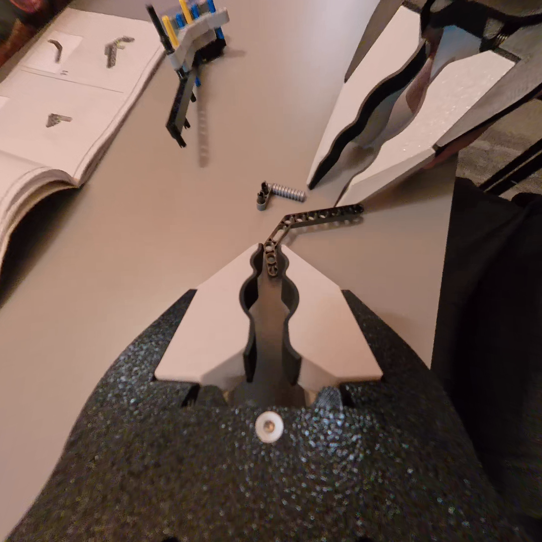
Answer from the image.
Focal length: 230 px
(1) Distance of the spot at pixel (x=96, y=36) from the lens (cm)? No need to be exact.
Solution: 23cm
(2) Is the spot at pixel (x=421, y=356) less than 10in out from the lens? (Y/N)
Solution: Y
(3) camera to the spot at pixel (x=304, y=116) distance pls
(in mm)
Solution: 201mm
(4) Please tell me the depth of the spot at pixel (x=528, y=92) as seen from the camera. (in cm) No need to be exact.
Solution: 10cm
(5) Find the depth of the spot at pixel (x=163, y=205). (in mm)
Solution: 175mm
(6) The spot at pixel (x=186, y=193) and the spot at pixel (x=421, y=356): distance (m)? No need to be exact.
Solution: 0.20m
